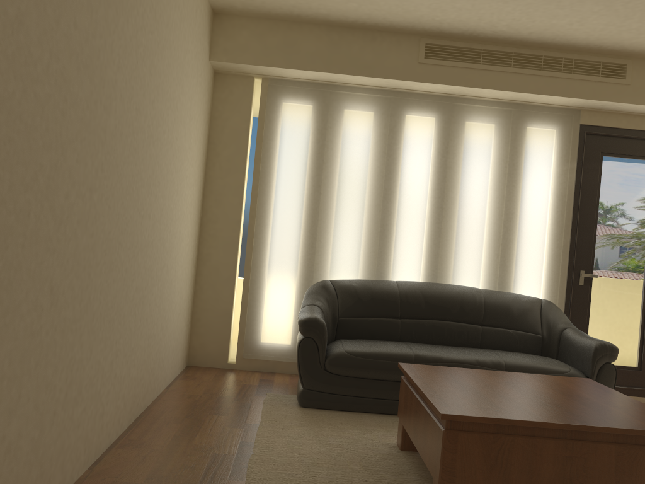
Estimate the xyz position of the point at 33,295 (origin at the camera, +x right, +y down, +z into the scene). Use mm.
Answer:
(-996, 186, 1926)

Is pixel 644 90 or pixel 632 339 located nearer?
pixel 644 90

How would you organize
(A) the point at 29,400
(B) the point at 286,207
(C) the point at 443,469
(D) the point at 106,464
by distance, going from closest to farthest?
(A) the point at 29,400
(C) the point at 443,469
(D) the point at 106,464
(B) the point at 286,207

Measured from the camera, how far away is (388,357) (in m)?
3.93

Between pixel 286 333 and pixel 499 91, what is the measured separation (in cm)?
277

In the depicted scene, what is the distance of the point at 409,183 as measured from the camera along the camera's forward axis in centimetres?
498

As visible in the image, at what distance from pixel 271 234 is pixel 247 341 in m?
0.97

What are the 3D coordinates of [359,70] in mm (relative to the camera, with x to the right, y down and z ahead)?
(309, -1442, 4692)

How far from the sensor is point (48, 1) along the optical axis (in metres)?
1.84

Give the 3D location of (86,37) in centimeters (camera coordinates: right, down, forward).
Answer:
(-91, -79, 217)

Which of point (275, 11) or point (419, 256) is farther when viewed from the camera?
point (419, 256)

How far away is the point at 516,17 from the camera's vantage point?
13.9ft

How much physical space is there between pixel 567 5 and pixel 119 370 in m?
3.80

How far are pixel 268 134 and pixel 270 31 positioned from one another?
857mm

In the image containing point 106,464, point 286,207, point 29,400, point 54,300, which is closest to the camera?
point 29,400

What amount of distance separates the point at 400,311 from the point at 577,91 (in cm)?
241

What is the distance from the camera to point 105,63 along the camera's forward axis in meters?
2.38

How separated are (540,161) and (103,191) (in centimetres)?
392

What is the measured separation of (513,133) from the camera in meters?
5.02

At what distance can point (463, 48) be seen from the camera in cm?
475

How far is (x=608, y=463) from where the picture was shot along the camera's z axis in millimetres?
2395

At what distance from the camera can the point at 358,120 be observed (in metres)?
4.97

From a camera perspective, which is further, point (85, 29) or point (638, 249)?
point (638, 249)
